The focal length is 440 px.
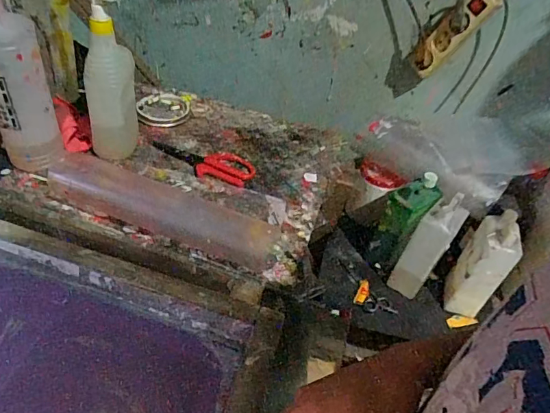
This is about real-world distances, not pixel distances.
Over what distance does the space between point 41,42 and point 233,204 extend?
0.415m

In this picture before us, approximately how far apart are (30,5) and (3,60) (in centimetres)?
19.8

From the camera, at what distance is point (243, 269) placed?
0.582 m

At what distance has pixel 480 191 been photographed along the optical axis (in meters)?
0.927

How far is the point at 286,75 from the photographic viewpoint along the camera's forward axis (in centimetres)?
117.4

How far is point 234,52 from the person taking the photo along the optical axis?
1.142m

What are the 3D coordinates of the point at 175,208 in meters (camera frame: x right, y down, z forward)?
(-0.146, 0.004, 0.624)

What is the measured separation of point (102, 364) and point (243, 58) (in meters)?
0.881

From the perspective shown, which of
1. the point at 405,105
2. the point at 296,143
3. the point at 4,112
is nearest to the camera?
the point at 4,112

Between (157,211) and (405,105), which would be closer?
(157,211)

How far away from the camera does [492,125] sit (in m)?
1.018

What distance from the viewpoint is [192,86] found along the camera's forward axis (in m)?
1.178

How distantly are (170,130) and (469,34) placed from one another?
2.031ft

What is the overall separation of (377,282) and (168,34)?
0.787 metres

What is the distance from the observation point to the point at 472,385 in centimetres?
25.0

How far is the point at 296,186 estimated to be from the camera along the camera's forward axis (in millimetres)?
728

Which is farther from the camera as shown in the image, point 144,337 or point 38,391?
point 144,337

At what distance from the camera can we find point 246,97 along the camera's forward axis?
1.192 metres

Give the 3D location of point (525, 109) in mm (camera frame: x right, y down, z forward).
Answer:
(508, -193, 1029)

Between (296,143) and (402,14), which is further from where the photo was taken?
(402,14)

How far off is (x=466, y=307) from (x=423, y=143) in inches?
13.61

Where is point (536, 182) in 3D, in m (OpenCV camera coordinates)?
(0.508, -0.040, 0.968)

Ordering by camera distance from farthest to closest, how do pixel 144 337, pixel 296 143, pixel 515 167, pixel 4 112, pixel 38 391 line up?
pixel 515 167 → pixel 296 143 → pixel 4 112 → pixel 144 337 → pixel 38 391
